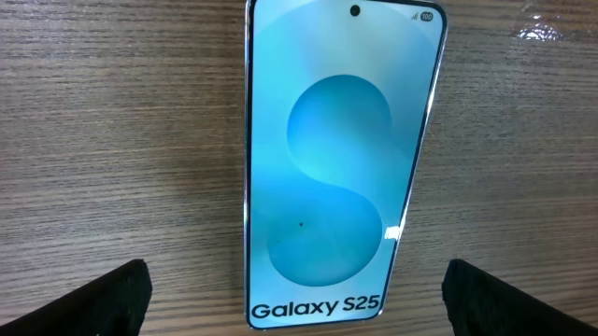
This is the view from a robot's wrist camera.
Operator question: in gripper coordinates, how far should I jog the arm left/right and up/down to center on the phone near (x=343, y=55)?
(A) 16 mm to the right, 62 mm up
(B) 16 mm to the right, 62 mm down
A

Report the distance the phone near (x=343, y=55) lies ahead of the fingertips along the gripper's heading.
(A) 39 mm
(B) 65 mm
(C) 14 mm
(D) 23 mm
A

